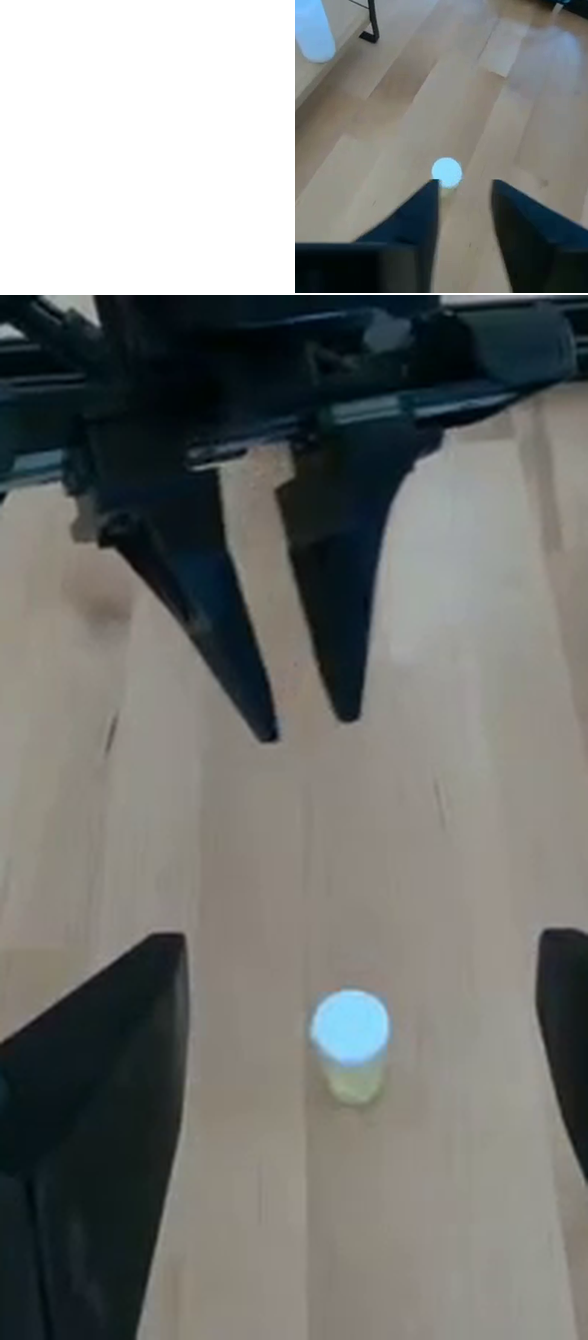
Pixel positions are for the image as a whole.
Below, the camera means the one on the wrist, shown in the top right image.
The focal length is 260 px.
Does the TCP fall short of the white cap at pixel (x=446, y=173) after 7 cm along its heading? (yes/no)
yes

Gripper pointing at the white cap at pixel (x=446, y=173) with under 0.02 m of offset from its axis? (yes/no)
no

